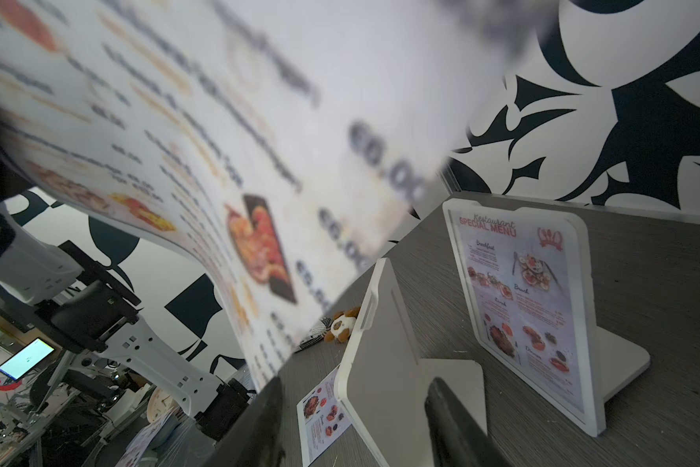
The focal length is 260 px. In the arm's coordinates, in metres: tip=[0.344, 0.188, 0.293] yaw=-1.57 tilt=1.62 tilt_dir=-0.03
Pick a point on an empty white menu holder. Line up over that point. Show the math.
Empty white menu holder: pixel (380, 368)
Spot straight below the gripper: below the picture
Offset right in the picture ≈ -0.065 m
Offset up in the picture ≈ 0.134 m
Picture right, in the arm's axes = (cos(yaw), sin(yaw)) = (cos(-1.57), sin(-1.57)) = (0.001, -1.000)
Picture up, in the arm's axes = (-sin(yaw), cos(yaw)) = (1.000, 0.001)
Move = offset right × picture right + offset up × picture up = -0.065 × (0.001, -1.000) + 0.134 × (1.000, 0.001) = (0.134, 0.065) m
Target = tip + move = (0.344, 0.188) + (0.134, 0.065) = (0.478, 0.253) m
Distance to move = √(0.134² + 0.065²) = 0.149 m
Lined up before moving (within 0.02 m)? 0.149 ≥ 0.02, so no
